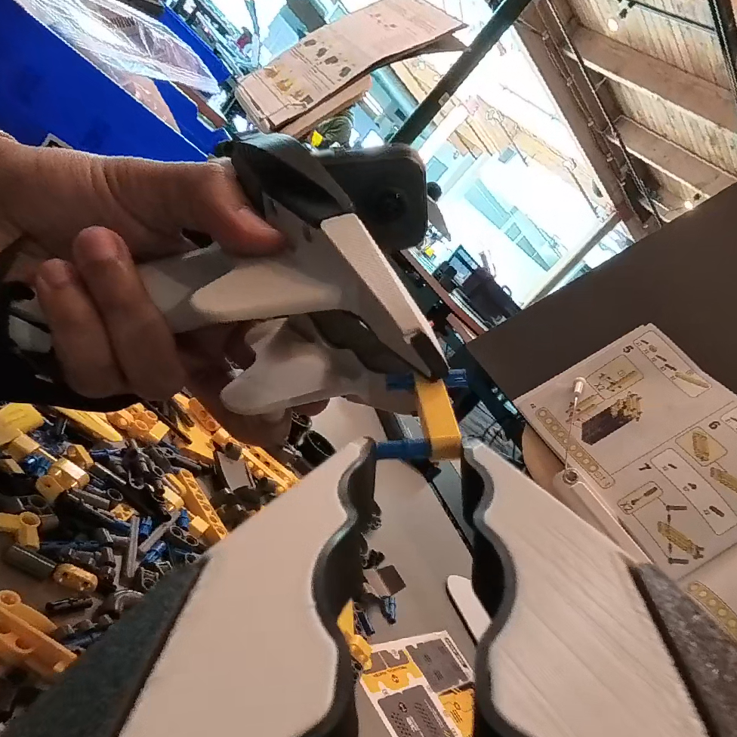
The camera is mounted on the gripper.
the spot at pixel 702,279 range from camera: 49.8 cm
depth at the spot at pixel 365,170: 30.7 cm
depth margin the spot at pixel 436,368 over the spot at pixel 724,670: 10.7 cm
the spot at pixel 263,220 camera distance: 23.4 cm
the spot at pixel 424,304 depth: 293.9 cm
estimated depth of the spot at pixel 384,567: 42.6 cm
